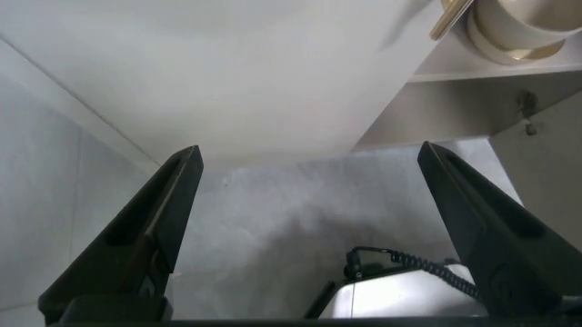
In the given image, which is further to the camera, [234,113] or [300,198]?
[300,198]

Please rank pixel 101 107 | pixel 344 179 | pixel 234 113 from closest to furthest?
1. pixel 101 107
2. pixel 234 113
3. pixel 344 179

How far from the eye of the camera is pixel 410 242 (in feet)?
2.409

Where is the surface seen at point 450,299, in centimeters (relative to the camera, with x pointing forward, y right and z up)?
(51.0, 28.1, -22.2)

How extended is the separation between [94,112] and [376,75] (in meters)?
0.297

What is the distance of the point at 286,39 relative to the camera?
237 millimetres

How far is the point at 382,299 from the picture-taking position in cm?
49.7

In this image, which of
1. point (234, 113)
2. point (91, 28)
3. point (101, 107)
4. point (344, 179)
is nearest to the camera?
point (91, 28)

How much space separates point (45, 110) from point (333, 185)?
59.1 cm

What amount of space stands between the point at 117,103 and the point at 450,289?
56.7cm

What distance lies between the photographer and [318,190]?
749mm

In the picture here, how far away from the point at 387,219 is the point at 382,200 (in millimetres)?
49

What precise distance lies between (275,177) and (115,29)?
1.836 feet

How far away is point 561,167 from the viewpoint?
530 millimetres

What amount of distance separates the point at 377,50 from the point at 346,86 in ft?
0.202

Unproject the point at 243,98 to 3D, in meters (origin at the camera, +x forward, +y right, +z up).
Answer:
(0.319, -0.048, 0.077)

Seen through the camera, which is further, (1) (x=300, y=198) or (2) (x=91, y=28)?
(1) (x=300, y=198)

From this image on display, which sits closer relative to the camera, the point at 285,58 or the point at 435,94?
the point at 285,58

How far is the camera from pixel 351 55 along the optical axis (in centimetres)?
27.0

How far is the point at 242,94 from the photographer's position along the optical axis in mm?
311

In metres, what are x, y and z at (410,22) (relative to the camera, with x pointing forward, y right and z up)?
(0.234, 0.098, 0.119)

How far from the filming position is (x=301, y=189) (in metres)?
0.746

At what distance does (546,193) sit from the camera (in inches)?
22.34
